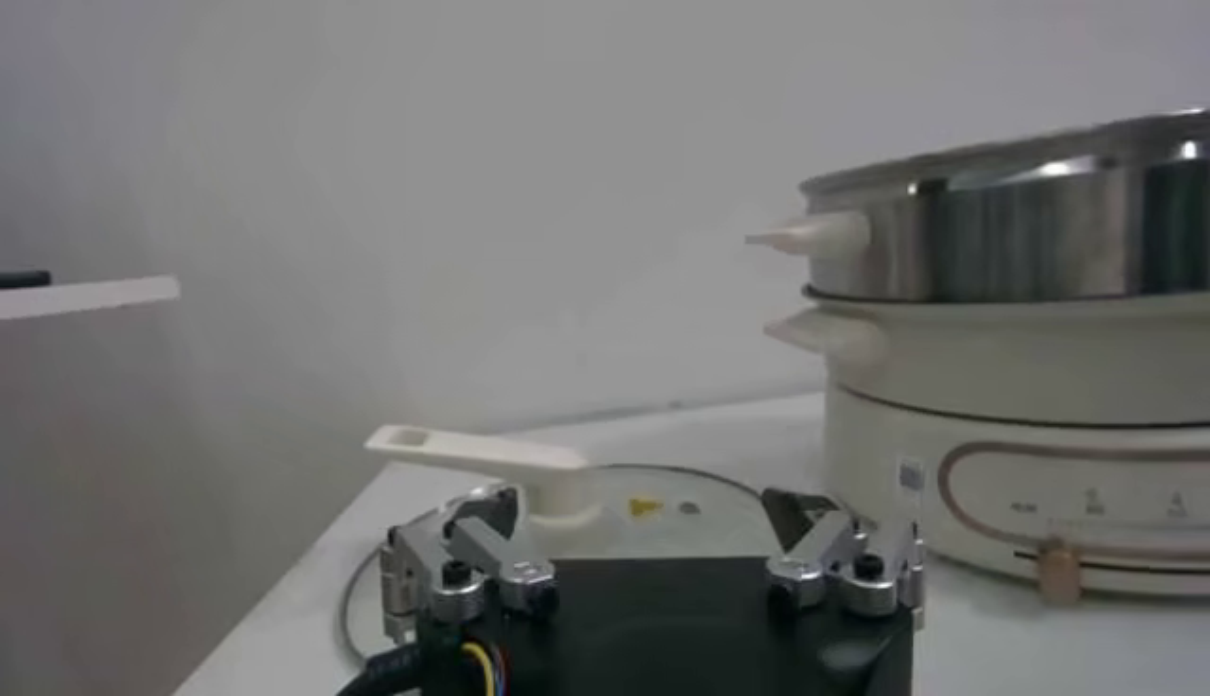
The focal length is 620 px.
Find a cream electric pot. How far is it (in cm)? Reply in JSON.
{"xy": [1006, 322], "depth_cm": 28.2}
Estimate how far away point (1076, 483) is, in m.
0.28
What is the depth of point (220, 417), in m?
0.72
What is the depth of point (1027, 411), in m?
0.29
